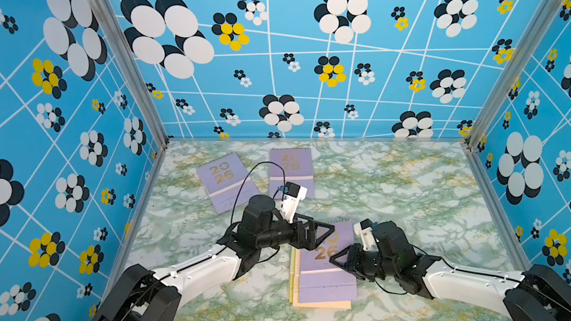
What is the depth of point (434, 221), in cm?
100.6
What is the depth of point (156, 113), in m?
1.173
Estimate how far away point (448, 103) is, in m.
1.135
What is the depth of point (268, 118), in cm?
120.0
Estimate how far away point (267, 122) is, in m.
1.213
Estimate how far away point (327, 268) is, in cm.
85.7
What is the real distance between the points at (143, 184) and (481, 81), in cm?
121.1
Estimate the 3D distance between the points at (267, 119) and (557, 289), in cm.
95.6
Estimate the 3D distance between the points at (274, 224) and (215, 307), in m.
0.307
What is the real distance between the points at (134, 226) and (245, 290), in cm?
45.1
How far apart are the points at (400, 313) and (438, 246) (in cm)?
24.1
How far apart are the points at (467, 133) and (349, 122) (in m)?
0.461
